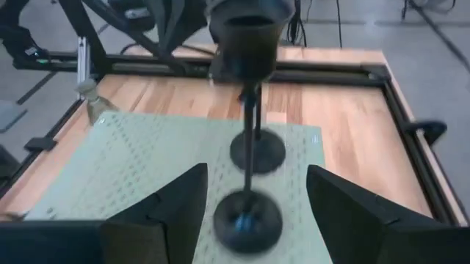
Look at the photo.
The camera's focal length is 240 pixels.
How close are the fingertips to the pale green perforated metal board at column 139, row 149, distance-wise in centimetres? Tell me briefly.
The gap is 23.9 cm.

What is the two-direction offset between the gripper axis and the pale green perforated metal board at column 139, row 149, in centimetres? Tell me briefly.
Go 13.5 cm left and 7.1 cm down.

